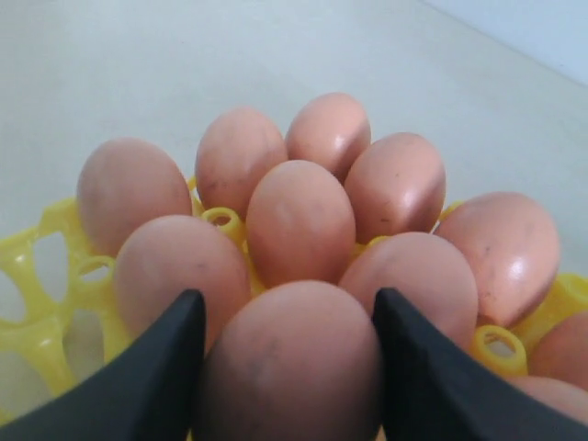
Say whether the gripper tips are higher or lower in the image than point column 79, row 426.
higher
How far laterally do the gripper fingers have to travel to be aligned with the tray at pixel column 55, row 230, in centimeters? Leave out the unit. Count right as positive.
-9.6
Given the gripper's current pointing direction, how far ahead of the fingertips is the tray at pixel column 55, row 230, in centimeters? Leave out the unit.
7.2
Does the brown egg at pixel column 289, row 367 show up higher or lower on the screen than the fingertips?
lower
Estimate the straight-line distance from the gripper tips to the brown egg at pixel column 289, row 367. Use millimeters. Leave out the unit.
31
